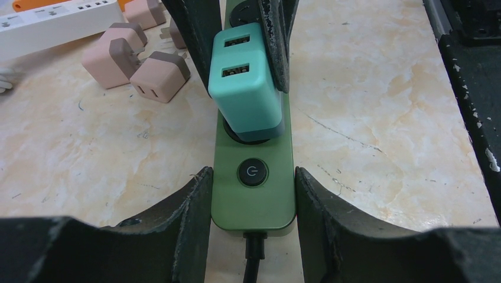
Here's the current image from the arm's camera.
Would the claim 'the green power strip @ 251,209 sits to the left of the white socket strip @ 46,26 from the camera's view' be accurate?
no
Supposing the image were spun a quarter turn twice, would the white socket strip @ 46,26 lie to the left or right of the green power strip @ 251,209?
right
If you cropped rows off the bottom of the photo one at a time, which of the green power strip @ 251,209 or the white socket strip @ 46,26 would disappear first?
the green power strip
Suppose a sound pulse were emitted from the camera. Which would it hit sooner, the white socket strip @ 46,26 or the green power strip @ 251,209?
the green power strip
